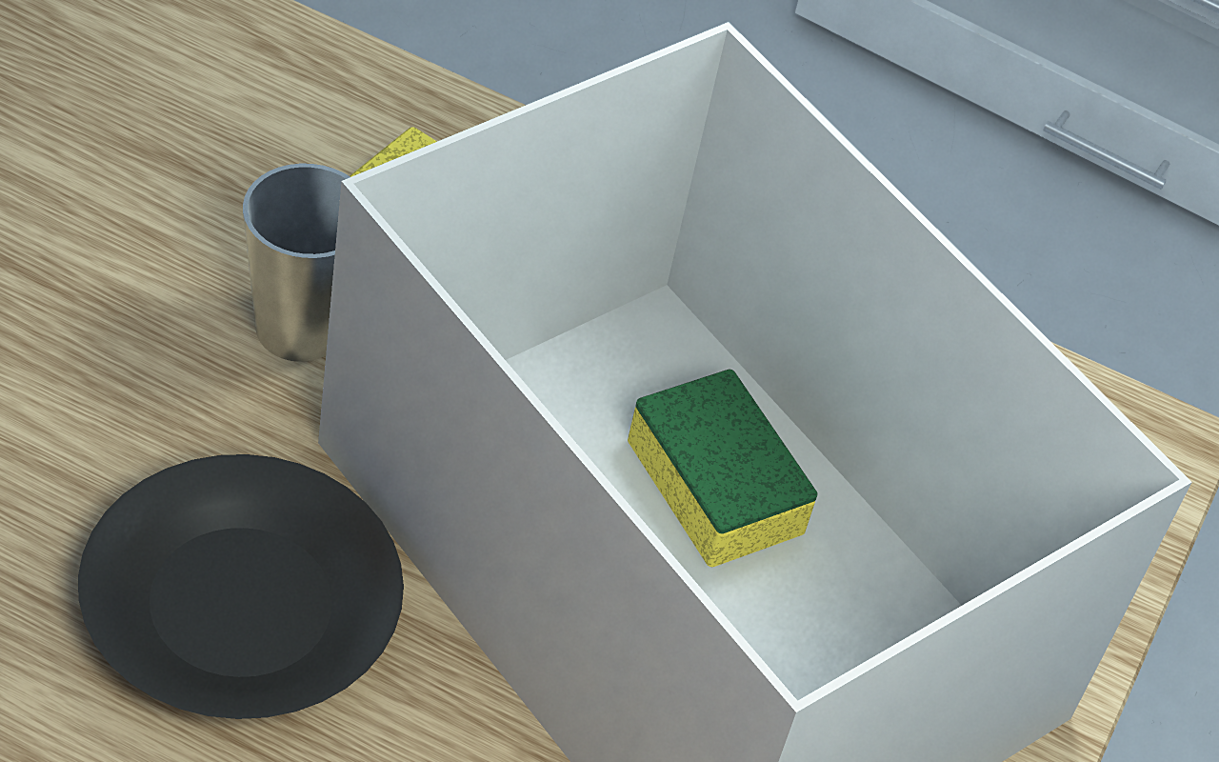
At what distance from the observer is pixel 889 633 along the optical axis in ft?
4.85

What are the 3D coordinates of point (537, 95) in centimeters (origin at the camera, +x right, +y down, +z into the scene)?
(-7.2, -28.7, 260.7)

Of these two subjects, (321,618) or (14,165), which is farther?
(14,165)

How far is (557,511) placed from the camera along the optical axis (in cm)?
129.1

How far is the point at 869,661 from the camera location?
1.20 metres

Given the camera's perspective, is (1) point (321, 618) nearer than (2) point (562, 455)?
No

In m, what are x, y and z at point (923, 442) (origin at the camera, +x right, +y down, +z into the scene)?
(0.178, 0.035, 1.465)

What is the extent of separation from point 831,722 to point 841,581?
0.29 metres

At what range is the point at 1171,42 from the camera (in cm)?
277.4

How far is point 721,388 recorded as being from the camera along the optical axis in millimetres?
1527

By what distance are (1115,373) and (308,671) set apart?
56.2cm

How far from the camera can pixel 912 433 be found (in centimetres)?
147.0

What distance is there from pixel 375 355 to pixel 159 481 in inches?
6.08

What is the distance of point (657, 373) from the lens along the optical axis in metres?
1.58

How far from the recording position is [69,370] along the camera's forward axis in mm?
1520

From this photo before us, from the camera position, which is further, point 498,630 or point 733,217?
point 733,217

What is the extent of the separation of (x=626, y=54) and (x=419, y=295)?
1.38 metres

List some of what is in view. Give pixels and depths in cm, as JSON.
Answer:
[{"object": "cup", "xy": [287, 277], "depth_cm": 148.0}]
